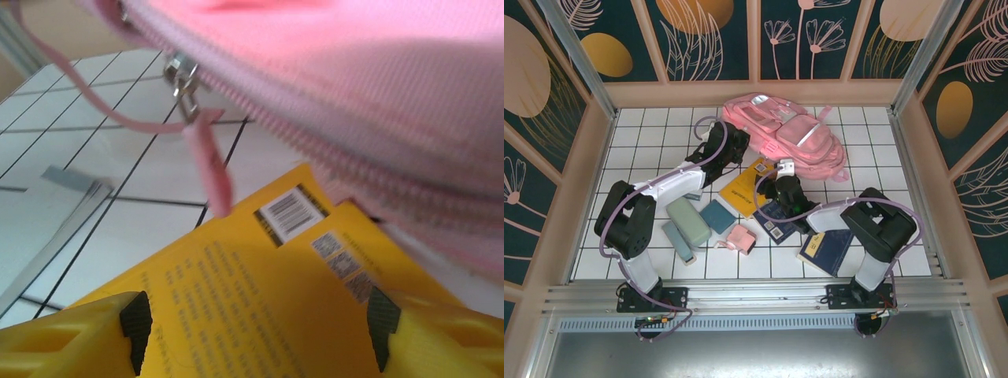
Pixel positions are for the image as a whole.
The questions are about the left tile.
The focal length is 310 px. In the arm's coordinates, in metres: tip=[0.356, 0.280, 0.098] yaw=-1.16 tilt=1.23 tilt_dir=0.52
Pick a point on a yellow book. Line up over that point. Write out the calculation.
Yellow book: at (260, 291)
Going straight down, the gripper lands at: (303, 366)
Error right in the picture ≈ -0.020 m
Error up in the picture ≈ 0.039 m
Picture right, in the arm's axes = (cos(yaw), sin(yaw)) = (cos(-1.16), sin(-1.16)) = (0.399, -0.917)
Picture up, in the arm's axes = (-sin(yaw), cos(yaw)) = (0.917, 0.399)
Move = error right × picture right + error up × picture up = -0.020 × (0.399, -0.917) + 0.039 × (0.917, 0.399) = (0.028, 0.034) m
New position = tip + move = (0.356, 0.280) + (0.028, 0.034) = (0.384, 0.314) m
Distance to move = √(0.028² + 0.034²) = 0.044 m
Lined up before moving (within 0.02 m)? 0.044 ≥ 0.02, so no
